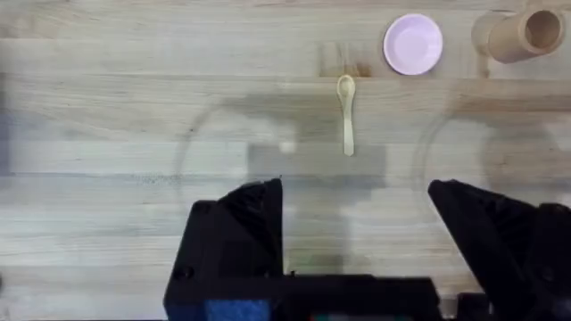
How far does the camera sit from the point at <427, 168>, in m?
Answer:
About 0.467 m.
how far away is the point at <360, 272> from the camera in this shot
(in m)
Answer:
About 0.485 m.
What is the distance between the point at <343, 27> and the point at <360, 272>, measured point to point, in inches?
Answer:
About 13.9 in.
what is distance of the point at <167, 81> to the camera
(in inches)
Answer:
About 17.6 in.
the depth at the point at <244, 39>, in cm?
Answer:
About 44.2 cm.
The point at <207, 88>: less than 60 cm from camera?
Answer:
Yes.
